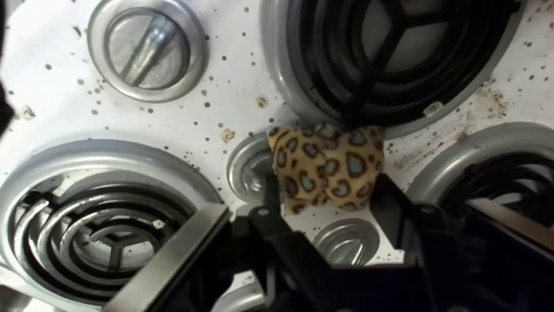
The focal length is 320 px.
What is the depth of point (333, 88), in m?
0.168
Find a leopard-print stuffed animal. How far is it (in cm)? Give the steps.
Pixel: (327, 159)
Opposite edges: (275, 170), (382, 164)
Size in the image = √((382 - 275)² + (170 - 164)²) = 107 px
Physical size ≈ 5.4 cm
Distance = focal length · physical size / size in the image = 320 · 5.4 / 107 = 16.1 cm
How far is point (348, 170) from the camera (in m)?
0.150
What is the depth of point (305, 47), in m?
0.156
